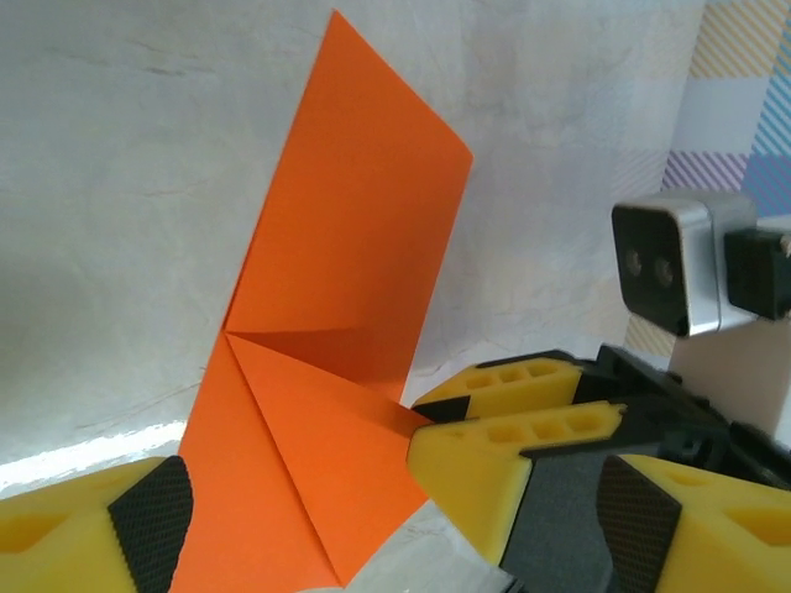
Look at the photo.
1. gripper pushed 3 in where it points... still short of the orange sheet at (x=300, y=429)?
nope
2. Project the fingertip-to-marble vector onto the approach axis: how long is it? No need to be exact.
2 in
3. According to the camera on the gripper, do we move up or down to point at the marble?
up
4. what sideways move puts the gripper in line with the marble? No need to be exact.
2 in to the left
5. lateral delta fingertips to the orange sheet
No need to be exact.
1 in to the left
